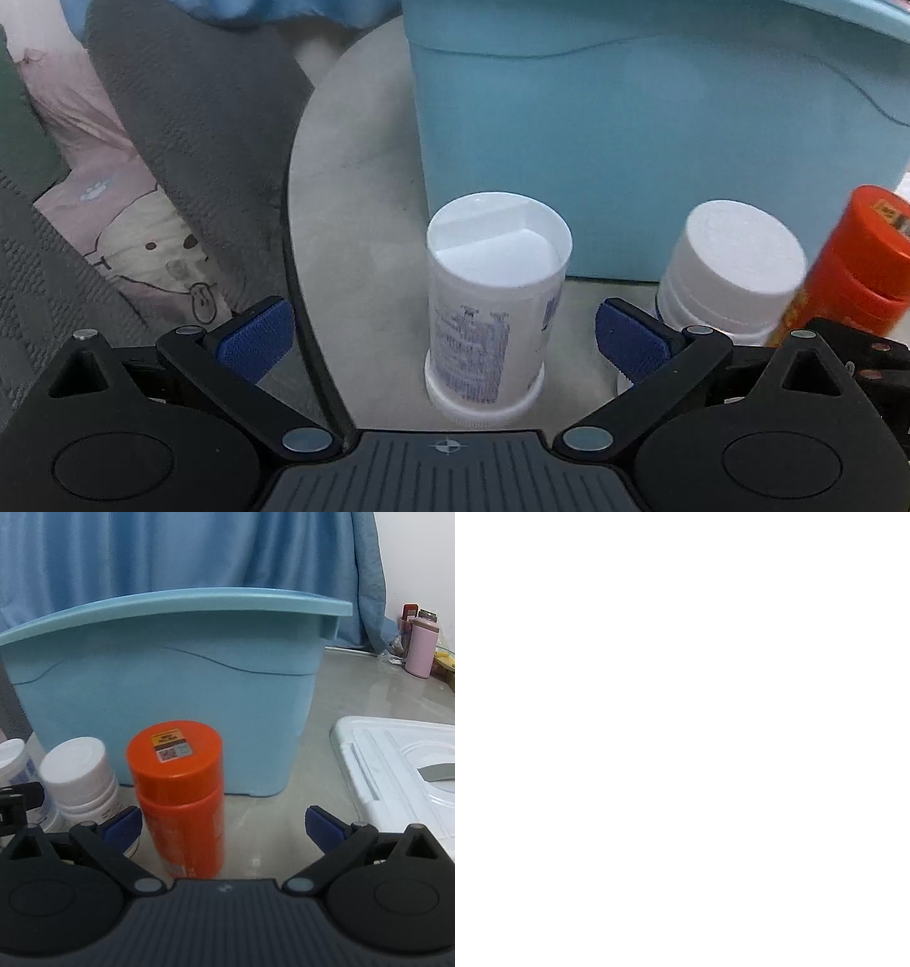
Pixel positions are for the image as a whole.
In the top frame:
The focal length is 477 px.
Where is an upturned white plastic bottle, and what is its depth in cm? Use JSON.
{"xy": [496, 307], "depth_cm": 13.4}
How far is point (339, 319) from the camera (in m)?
0.223
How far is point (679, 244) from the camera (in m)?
0.144
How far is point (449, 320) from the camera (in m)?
0.145
